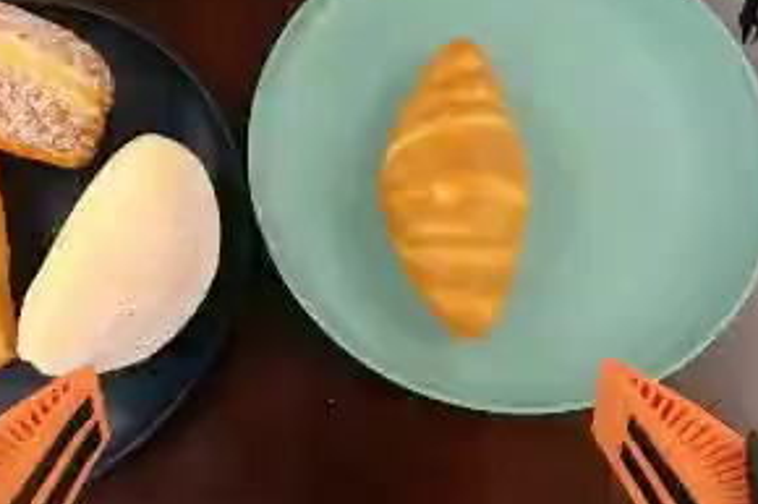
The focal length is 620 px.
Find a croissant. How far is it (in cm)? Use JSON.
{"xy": [456, 168], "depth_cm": 27.2}
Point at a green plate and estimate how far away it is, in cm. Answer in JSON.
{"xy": [641, 113], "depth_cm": 32.2}
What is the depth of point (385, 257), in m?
0.305
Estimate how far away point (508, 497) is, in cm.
28.4
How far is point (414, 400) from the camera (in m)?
0.295
